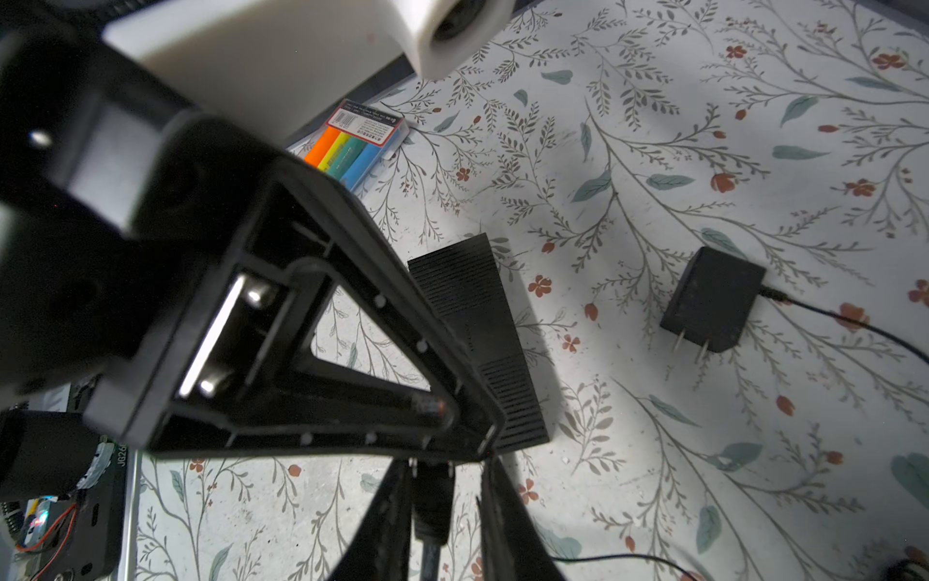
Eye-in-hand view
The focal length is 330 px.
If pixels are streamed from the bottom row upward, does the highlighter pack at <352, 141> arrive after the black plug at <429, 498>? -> Yes
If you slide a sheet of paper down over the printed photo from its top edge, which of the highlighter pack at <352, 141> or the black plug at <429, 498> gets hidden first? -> The highlighter pack
